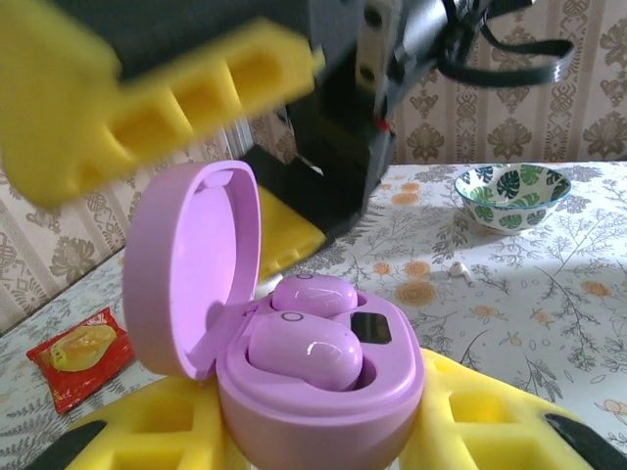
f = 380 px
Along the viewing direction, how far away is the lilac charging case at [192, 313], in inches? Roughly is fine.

About 3 in

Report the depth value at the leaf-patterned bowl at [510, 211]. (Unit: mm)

About 400 mm

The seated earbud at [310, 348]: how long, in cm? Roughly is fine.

About 2 cm

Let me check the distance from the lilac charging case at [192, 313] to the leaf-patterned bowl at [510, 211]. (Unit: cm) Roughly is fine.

About 40 cm

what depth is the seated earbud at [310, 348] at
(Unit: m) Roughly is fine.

About 0.06 m

